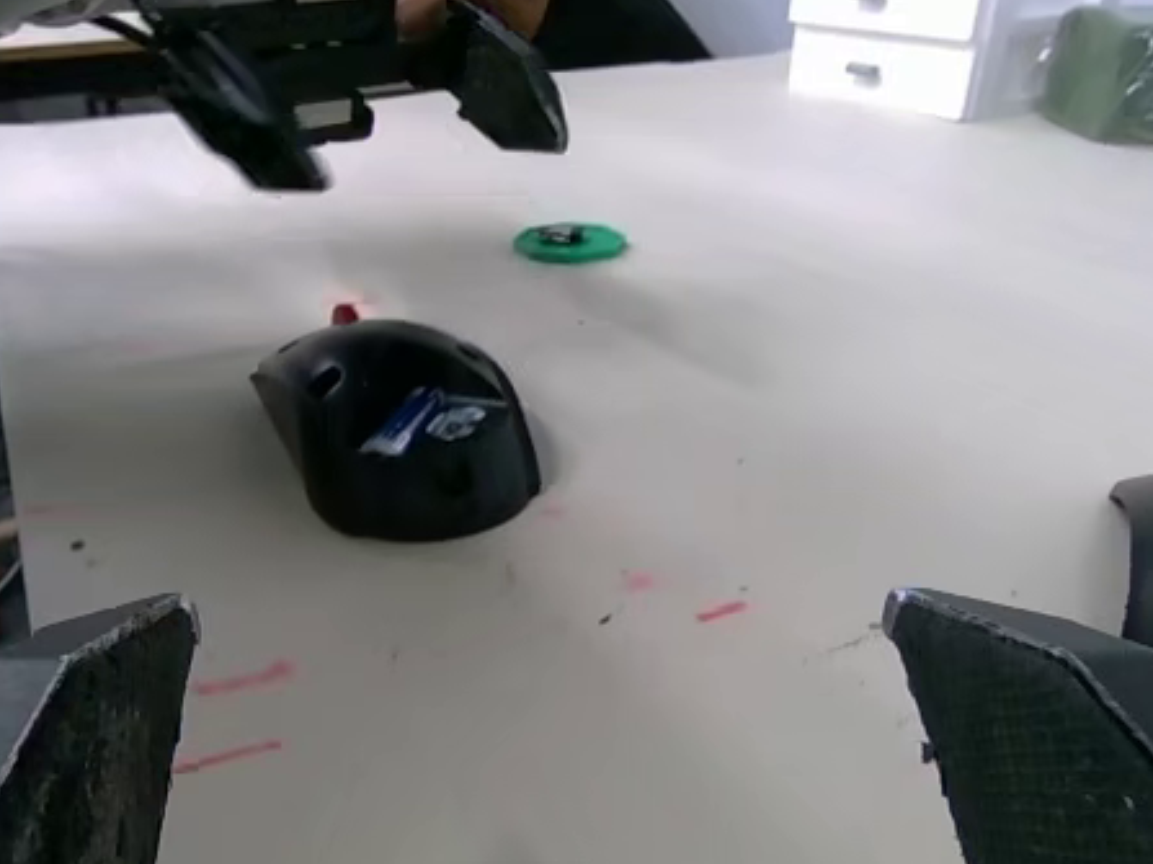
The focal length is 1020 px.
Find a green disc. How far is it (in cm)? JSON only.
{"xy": [573, 243], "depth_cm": 45.4}
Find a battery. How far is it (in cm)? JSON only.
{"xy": [406, 432], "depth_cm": 24.8}
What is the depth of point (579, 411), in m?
0.32
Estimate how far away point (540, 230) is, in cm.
45.8
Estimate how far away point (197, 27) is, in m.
0.27
